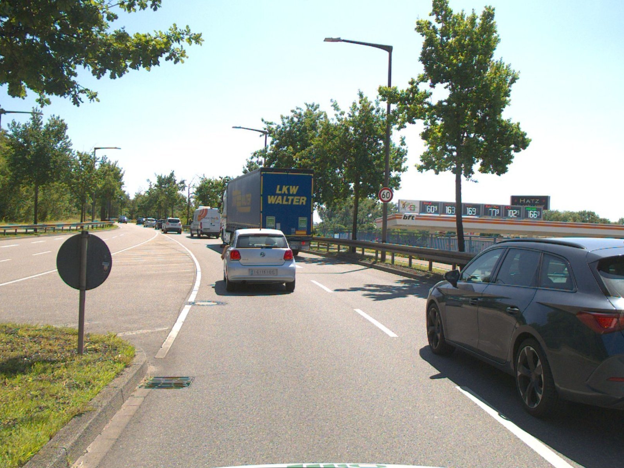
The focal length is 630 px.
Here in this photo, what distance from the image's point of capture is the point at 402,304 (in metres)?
13.0

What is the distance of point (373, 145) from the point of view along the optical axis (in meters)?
30.6

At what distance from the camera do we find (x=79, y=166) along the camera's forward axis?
6266 centimetres

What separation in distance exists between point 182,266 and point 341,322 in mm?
13148

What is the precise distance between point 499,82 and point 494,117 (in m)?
0.93

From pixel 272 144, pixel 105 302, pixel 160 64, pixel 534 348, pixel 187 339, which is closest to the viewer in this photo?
pixel 534 348

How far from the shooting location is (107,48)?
6.88 metres

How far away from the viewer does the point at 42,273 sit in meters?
19.2

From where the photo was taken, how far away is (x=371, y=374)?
21.8 feet

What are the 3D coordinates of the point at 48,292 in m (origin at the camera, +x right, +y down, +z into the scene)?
(-5.92, 1.25, 14.08)

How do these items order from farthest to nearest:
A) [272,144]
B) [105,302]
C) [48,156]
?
1. [48,156]
2. [272,144]
3. [105,302]

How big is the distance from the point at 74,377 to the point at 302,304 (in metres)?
7.08

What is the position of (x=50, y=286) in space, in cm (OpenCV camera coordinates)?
(-640, 122, 1532)

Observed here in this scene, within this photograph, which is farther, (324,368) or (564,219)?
(564,219)

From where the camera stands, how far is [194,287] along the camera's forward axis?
15.8 metres

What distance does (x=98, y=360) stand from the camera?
6.45 meters

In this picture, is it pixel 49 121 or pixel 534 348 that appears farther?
pixel 49 121

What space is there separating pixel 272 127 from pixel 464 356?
36230 mm

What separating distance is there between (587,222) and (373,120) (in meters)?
28.9

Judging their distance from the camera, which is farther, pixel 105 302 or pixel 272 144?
pixel 272 144

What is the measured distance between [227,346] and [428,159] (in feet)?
38.4

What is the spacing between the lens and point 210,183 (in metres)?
66.6

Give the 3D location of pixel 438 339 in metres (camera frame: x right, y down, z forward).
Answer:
(1.61, 1.27, 8.03)
